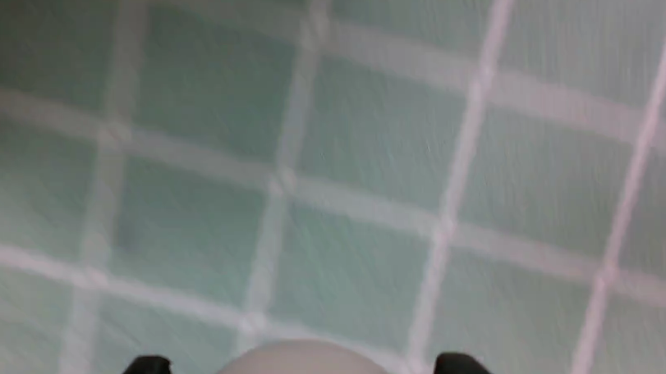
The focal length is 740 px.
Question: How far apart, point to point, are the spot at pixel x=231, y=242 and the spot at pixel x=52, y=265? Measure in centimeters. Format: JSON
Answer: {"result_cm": 4.7}

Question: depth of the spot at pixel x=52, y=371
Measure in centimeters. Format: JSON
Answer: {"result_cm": 19.4}

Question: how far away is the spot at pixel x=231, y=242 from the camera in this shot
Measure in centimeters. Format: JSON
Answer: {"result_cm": 19.2}

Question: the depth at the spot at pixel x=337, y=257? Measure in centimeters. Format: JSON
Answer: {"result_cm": 19.6}

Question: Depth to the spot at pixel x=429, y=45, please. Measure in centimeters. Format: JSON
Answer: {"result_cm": 18.8}

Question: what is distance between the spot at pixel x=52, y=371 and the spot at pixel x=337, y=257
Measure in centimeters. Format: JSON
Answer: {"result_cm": 8.2}

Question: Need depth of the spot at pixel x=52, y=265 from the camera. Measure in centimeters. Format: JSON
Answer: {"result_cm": 18.9}

